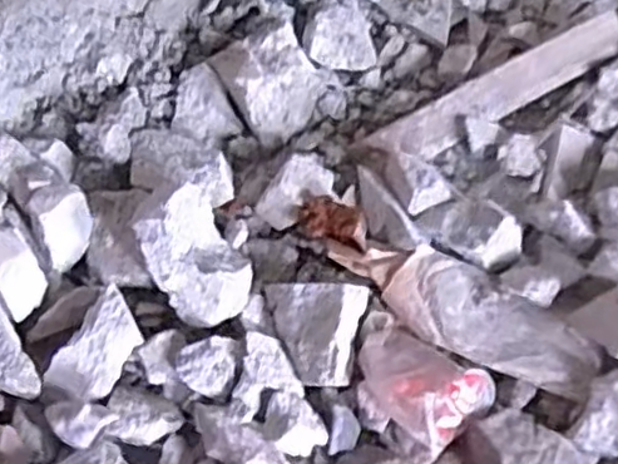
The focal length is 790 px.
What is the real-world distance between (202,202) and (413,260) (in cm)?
16.7

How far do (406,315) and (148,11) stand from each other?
0.355m

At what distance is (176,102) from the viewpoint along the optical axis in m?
0.681

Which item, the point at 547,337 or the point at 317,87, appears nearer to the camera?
the point at 547,337

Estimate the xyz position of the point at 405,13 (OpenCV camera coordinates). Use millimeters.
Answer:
(90, -205, 748)

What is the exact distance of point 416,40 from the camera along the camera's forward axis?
743mm

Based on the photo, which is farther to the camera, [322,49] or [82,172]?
[322,49]

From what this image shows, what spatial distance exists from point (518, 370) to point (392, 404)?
0.320ft

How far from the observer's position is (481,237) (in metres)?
0.604

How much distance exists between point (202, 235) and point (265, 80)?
14.6 cm

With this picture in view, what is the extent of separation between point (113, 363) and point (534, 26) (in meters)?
0.484

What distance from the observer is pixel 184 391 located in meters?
0.575

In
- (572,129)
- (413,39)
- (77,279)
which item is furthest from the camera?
(413,39)

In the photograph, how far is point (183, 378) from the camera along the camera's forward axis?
55.4cm

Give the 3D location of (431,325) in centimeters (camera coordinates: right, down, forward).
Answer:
(9.0, 6.9, 58.9)

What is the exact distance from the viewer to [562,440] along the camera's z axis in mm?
563

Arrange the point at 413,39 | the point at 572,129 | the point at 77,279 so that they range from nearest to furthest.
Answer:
the point at 77,279, the point at 572,129, the point at 413,39

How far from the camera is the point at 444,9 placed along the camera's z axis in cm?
75.5

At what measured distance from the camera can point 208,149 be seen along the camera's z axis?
2.121 feet

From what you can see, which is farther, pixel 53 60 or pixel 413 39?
pixel 413 39

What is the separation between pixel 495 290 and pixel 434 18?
27.9 cm

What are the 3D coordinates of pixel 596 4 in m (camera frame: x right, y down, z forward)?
(0.264, -0.210, 0.747)

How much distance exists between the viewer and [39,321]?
57.9 cm
